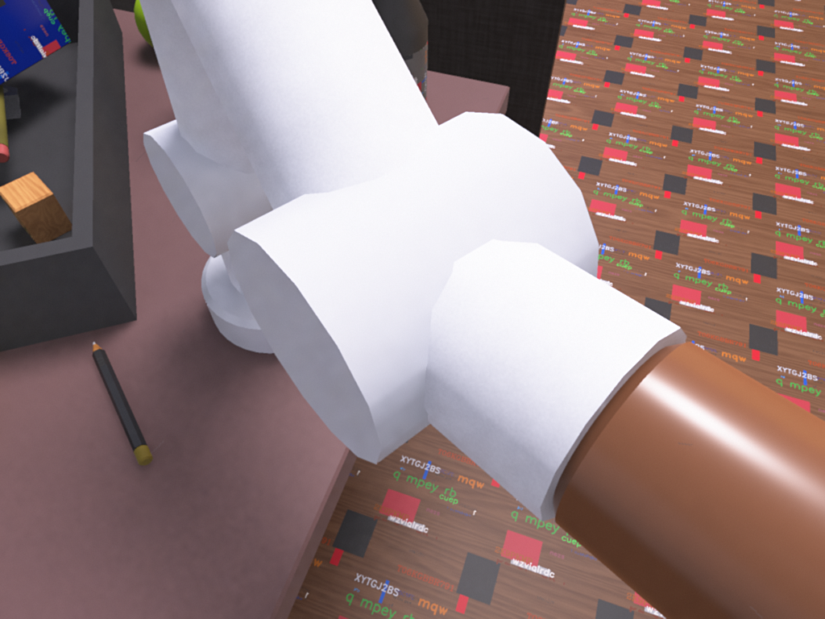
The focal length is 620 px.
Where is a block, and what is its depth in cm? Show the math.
Pixel: (35, 208)
Endpoints: (19, 220), (53, 195)
Size in the image = √((53 - 19)² + (220 - 195)²) = 42 px
Actual size ≈ 2.9 cm
Distance from the camera = focal length × actual size / size in the image = 620 × 2.9 / 42 = 42.8 cm
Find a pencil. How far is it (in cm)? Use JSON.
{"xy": [122, 406], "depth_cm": 38.0}
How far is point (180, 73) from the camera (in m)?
0.26
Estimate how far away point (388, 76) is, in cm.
16.9
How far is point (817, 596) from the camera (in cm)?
10.0
